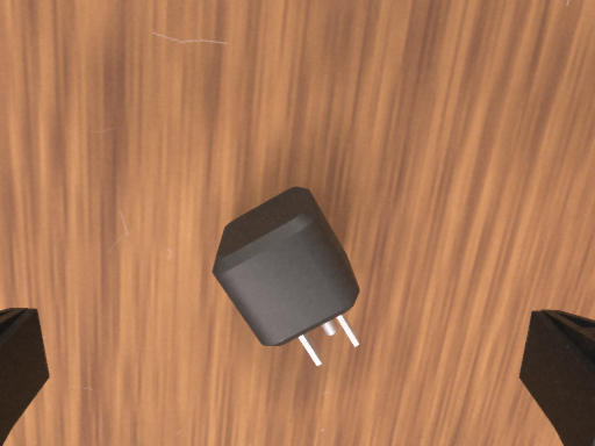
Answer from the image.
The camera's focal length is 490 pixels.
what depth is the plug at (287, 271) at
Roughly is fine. 13 cm
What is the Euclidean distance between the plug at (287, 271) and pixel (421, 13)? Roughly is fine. 8 cm
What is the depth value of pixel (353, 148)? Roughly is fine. 15 cm
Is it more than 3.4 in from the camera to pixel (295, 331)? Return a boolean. true
